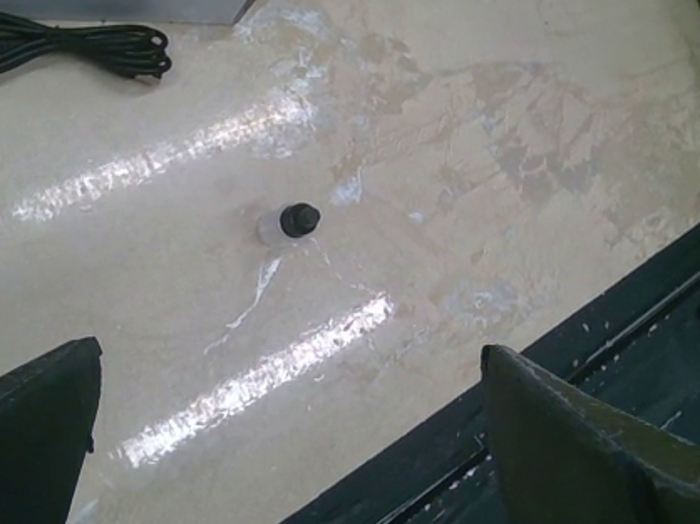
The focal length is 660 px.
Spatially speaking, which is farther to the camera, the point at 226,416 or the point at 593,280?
the point at 593,280

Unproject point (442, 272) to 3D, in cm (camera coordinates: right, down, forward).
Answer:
(5.6, 0.6, 40.2)

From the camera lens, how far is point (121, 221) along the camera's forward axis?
0.320 m

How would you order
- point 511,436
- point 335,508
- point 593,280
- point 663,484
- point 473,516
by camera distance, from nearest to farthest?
1. point 663,484
2. point 511,436
3. point 335,508
4. point 473,516
5. point 593,280

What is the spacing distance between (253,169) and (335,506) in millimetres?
189

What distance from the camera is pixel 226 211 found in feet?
1.129

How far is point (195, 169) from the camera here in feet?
1.110

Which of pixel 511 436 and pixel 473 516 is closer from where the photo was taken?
pixel 511 436

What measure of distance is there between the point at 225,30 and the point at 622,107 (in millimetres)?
298

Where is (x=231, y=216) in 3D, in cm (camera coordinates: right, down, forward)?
(-6.3, -2.4, 34.5)

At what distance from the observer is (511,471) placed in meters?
0.126

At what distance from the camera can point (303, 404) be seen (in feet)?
1.167

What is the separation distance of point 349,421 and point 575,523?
0.910ft

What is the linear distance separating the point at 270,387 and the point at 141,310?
0.260 feet

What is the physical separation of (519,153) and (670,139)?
149 millimetres

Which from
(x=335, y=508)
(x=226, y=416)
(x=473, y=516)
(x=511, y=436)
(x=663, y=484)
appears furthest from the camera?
(x=473, y=516)

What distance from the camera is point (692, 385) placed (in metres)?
0.481

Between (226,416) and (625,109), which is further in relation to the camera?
(625,109)

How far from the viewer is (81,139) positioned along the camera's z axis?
0.314 metres

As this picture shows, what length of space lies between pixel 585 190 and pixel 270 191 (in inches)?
9.12

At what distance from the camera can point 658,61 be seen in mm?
504

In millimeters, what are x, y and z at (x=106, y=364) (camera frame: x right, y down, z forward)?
(-118, 49, 312)

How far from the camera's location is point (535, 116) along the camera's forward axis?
0.444 m
